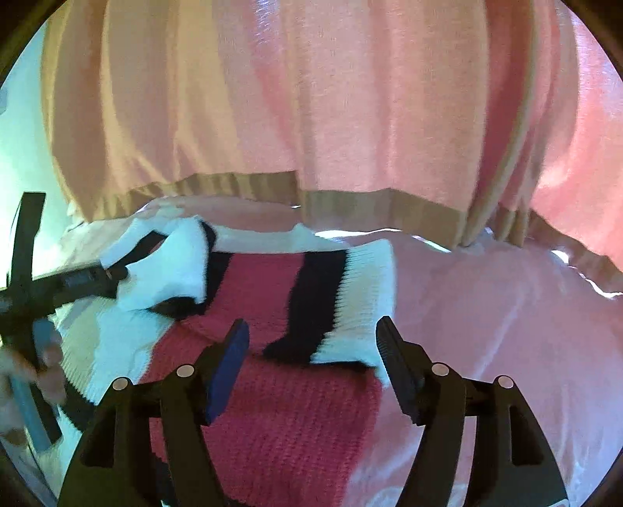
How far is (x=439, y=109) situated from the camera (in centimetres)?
21.8

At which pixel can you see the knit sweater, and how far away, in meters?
(273, 390), 0.168 meters

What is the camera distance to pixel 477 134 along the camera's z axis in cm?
21.3

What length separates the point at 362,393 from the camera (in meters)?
0.161

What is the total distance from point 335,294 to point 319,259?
57mm

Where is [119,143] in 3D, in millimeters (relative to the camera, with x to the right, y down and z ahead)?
(-408, -247, 347)

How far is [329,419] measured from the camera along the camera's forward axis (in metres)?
0.148

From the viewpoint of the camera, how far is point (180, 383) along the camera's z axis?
0.065 m

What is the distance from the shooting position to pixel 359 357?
0.580ft

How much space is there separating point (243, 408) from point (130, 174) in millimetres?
520

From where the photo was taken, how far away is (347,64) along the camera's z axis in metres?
0.211

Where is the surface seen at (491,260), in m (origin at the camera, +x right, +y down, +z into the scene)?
(0.279, 0.001, 0.302)

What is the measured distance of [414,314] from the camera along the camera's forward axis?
245 millimetres

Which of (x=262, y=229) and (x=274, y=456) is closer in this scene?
(x=274, y=456)

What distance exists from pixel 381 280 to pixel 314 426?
6.04 inches

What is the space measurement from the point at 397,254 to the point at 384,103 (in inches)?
7.97

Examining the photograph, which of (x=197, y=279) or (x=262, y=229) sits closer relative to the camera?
(x=197, y=279)

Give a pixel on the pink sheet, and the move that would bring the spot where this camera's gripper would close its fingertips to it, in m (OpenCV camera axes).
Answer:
(506,332), offset (0.226, 0.048, 0.076)

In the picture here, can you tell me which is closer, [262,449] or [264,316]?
[262,449]

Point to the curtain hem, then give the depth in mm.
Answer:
(351, 203), 337 mm
